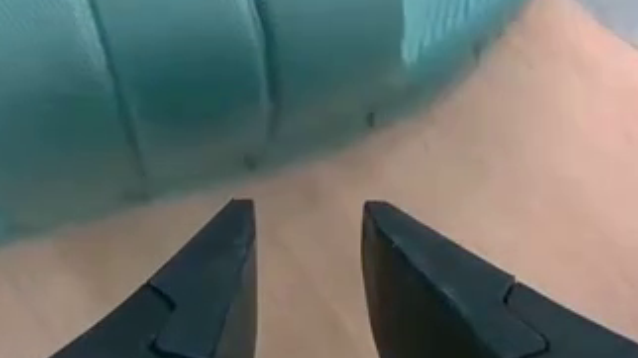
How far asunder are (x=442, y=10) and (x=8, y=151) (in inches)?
3.45

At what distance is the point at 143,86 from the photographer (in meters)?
0.103

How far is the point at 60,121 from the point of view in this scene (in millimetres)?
103

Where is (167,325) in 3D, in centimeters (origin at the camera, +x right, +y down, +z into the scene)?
(-1.5, 1.5, 6.6)

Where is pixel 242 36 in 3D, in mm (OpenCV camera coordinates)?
(-13, -23, 103)

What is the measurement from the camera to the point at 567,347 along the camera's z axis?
2.63 inches

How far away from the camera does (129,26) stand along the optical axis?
0.099m

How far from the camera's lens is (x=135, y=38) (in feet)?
0.328

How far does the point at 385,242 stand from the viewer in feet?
0.317

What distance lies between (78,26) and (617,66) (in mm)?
108

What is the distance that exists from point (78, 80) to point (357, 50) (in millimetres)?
49

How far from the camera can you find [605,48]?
5.55 inches

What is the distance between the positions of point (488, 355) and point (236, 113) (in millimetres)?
61

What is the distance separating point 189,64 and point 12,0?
0.029m

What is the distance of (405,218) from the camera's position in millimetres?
102

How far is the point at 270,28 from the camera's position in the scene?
10.5 cm

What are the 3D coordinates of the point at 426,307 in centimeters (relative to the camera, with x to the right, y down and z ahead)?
(1.3, 1.6, 8.3)

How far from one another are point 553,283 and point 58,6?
10.5 cm

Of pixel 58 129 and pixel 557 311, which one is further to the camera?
pixel 58 129
